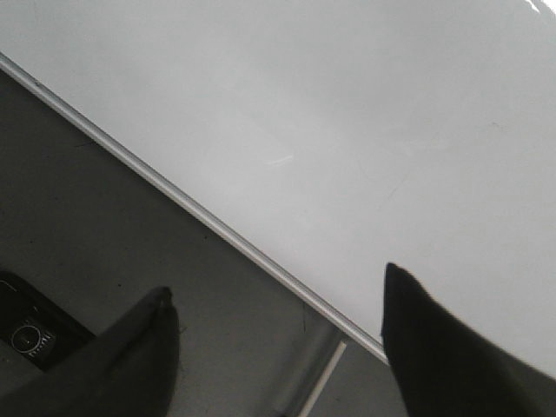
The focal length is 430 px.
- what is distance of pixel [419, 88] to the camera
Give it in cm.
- About 32.6 cm
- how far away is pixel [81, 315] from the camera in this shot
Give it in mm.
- About 998 mm
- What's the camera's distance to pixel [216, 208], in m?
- About 0.451 m
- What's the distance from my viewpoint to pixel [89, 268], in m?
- About 1.036 m
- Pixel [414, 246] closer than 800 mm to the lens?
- Yes
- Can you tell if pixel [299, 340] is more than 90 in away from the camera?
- No
